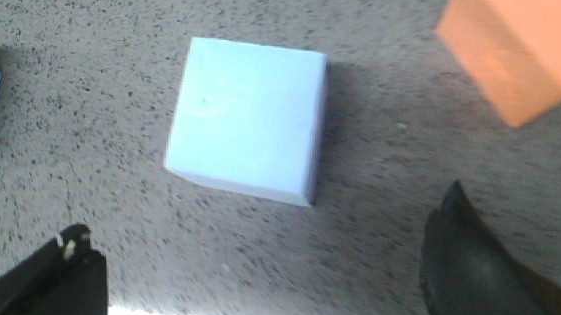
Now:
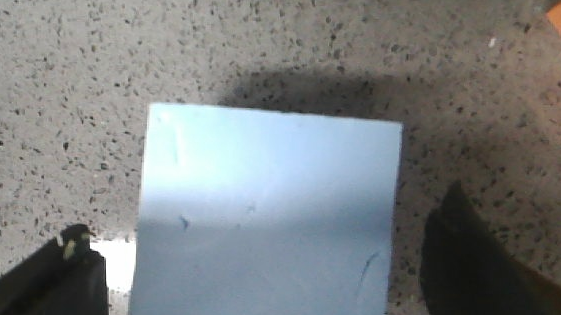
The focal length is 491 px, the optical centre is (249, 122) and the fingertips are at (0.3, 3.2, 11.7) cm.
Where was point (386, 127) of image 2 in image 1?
[315, 55]
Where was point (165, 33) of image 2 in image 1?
[202, 29]
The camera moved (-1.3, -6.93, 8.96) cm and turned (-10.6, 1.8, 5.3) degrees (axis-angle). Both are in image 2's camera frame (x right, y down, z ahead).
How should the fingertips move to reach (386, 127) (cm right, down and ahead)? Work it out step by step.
Match in image 1: (315, 55)
Lens distortion: small
Without the rotation = (315, 55) rotated by (10.6, -1.8, -5.3) degrees = (291, -46)
Parallax in y = -46 - 127 = -173 px
Pixels from centre = -46 - 122 = -168 px
Depth = (focal length · move down - pixels from centre · move ahead) / parallax = (491 · (-6.93) - (-168) · 8.96) / (-173) = (-3402.63 - (-1505.28)) / (-173) = -1897.35 / (-173) = 11.0 cm
Right of the camera = (x - centre x) · depth / focal length = (386 - 249) · 11.0 / 491 = 3.1 cm
Down from the camera = (y - centre y) · depth / focal length = (127 - 122) · 11.0 / 491 = 0.1 cm
From the fingertips = (right, down, depth) - fingertips = (3.1, 0.1, 11.0) - (0.3, 3.2, 11.7) = (2.8, -3.1, -0.7) cm
Between the fingers? no
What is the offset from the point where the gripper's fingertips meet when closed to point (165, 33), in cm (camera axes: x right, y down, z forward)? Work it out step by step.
Match in image 1: (202, 29)
Lens distortion: small
Without the rotation = (202, 29) rotated by (10.6, -1.8, -5.3) degrees = (170, -64)
Parallax in y = -64 - 33 = -97 px
Pixels from centre = -64 - 122 = -186 px
Depth = (focal length · move down - pixels from centre · move ahead) / parallax = (491 · (-6.93) - (-186) · 8.96) / (-97) = (-3402.63 - (-1666.56)) / (-97) = -1736.07 / (-97) = 17.9 cm
Right of the camera = (x - centre x) · depth / focal length = (165 - 249) · 17.9 / 491 = -3.1 cm
Down from the camera = (y - centre y) · depth / focal length = (33 - 122) · 17.9 / 491 = -3.2 cm
From the fingertips = (right, down, depth) - fingertips = (-3.1, -3.2, 17.9) - (0.3, 3.2, 11.7) = (-3.4, -6.4, 6.2) cm
Between the fingers? no
